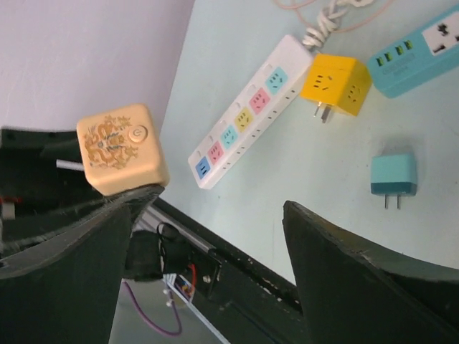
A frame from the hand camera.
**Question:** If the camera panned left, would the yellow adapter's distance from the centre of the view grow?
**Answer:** yes

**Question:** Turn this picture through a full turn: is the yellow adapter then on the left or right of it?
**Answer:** right

